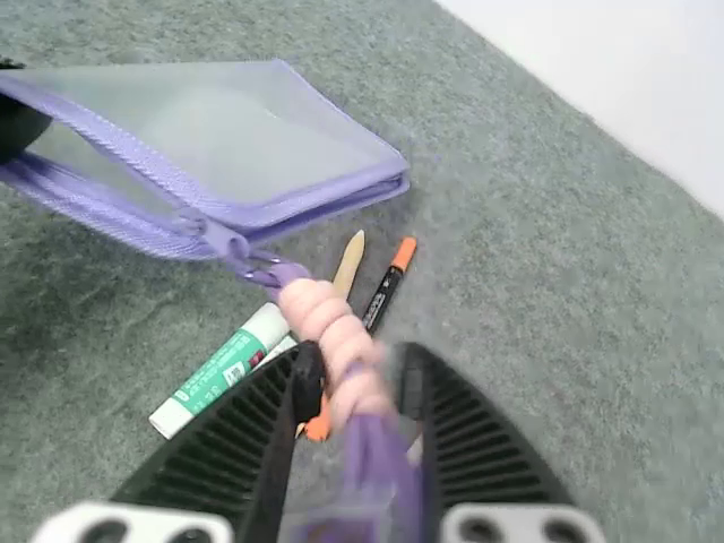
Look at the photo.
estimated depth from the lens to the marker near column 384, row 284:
31.5 cm
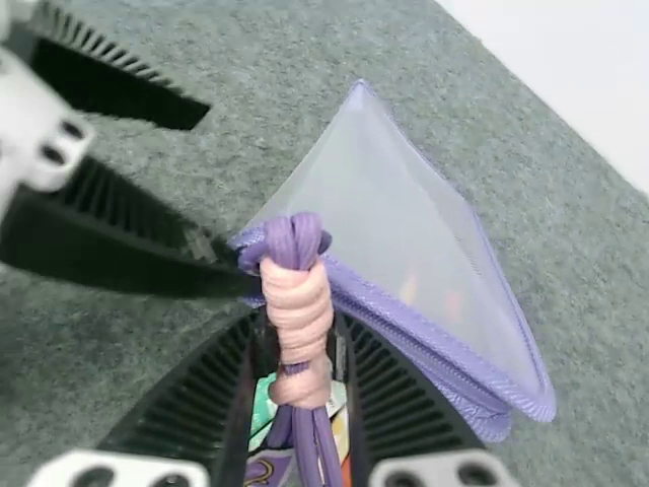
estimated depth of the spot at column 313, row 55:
37.3 cm
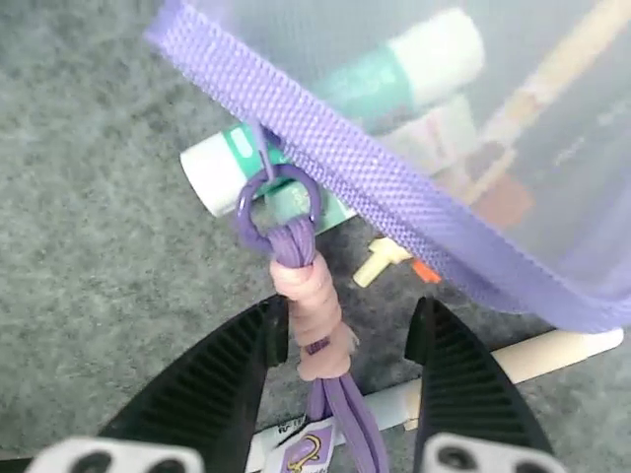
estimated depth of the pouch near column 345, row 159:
8.9 cm
